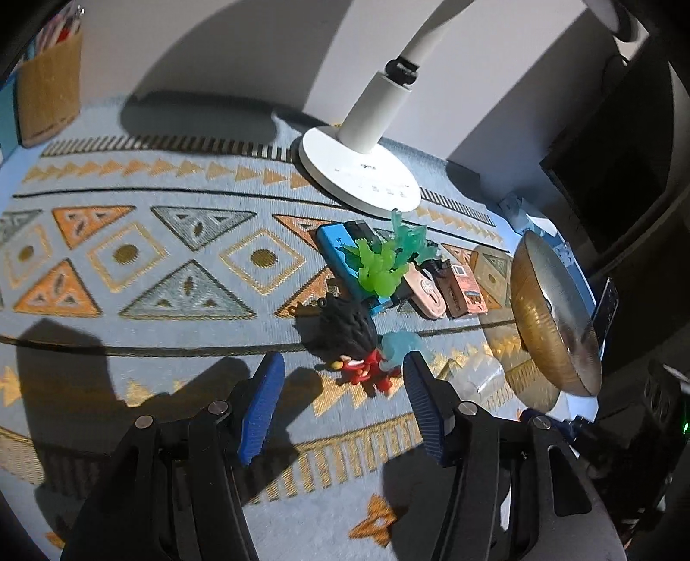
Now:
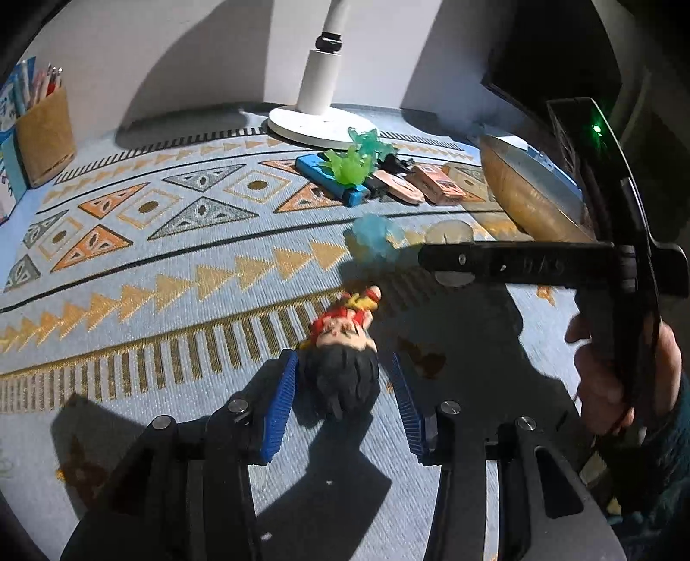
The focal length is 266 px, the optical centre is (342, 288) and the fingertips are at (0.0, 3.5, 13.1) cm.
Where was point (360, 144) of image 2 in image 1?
[401, 240]
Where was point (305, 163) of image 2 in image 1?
[327, 239]
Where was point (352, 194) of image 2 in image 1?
[372, 307]
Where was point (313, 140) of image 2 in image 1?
[345, 196]
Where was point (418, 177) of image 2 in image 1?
[447, 282]
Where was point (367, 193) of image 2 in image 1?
[388, 305]
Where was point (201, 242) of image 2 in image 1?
[182, 345]
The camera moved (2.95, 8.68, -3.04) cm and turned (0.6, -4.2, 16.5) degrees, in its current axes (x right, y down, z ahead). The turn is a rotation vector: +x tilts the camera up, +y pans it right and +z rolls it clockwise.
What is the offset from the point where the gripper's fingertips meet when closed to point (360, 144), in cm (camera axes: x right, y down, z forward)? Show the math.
Match in image 1: (401, 240)
Lens distortion: too large to triangulate
Depth by eye ≈ 22.1 cm
Right of the camera ≈ 1.7 cm
Down from the camera ≈ -13.4 cm
From the fingertips = (right, down, depth) - fingertips = (1.7, -13.4, 22.1) - (0.0, 3.5, 13.1) = (1.7, -16.9, 9.0) cm
Between the fingers? no
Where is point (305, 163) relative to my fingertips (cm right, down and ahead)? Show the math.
Match in image 1: (327, 239)
Lens distortion: too large to triangulate
Depth by eye ≈ 23.3 cm
Right of the camera ≈ -3.6 cm
Down from the camera ≈ -11.9 cm
From the fingertips = (right, down, depth) - fingertips = (-3.6, -11.9, 23.3) - (0.0, 3.5, 13.1) = (-3.6, -15.4, 10.2) cm
Between the fingers? no
